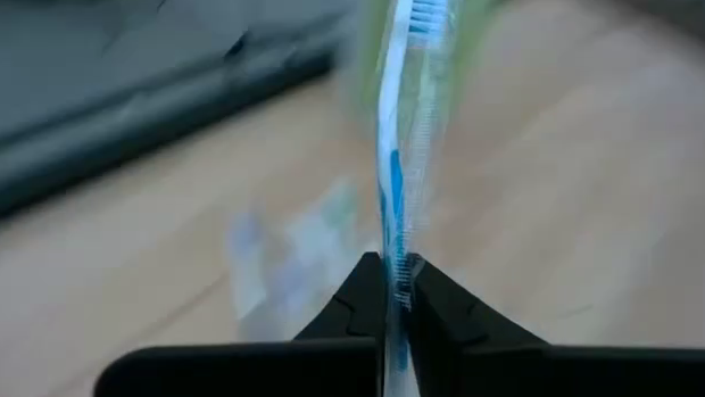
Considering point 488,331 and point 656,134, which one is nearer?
point 488,331

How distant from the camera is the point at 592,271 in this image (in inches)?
10.67

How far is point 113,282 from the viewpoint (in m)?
0.22

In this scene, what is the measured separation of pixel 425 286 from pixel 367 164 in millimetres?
228

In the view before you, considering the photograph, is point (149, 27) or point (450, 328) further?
point (149, 27)

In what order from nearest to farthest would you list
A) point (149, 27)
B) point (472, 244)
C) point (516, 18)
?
point (472, 244), point (149, 27), point (516, 18)

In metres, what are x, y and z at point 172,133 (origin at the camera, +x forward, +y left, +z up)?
(0.286, 0.139, 0.050)

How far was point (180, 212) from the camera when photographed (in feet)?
0.84

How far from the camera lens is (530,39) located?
18.17 inches

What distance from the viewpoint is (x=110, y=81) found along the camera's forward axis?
1.058 ft

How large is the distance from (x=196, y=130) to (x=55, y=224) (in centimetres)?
11.5

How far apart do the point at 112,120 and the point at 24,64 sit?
0.11m

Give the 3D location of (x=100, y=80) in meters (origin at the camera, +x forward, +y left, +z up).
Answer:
(0.322, 0.219, 0.103)

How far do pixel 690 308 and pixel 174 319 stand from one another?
0.36 metres

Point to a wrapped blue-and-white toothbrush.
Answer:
(398,142)

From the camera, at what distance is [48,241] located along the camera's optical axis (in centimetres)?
23.4

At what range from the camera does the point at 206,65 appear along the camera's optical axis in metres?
0.35

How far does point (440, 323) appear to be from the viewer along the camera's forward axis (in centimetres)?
6.6
